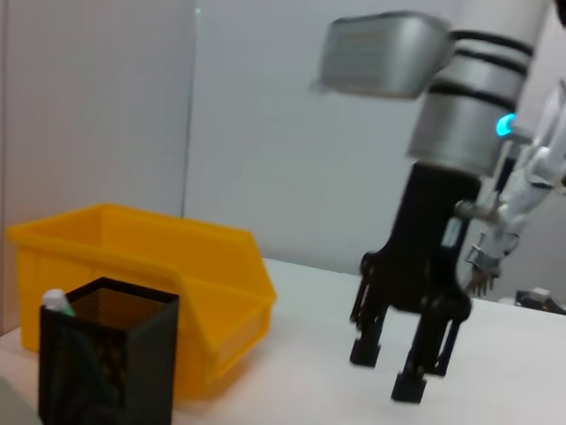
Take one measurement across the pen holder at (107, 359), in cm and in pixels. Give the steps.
Actual span ≈ 9.7 cm
Edges: (40, 350), (176, 352)
Span in pixels = √((176 − 40)² + (352 − 350)²) = 136 px
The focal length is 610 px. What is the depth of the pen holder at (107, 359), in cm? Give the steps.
Depth = focal length × actual span / span in pixels = 610 × 9.7 / 136 = 43.5 cm
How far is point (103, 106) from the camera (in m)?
0.713
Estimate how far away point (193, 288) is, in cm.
62.8
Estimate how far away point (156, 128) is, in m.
0.844
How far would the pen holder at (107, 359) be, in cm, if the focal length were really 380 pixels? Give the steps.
Depth = focal length × actual span / span in pixels = 380 × 9.7 / 136 = 27.1 cm
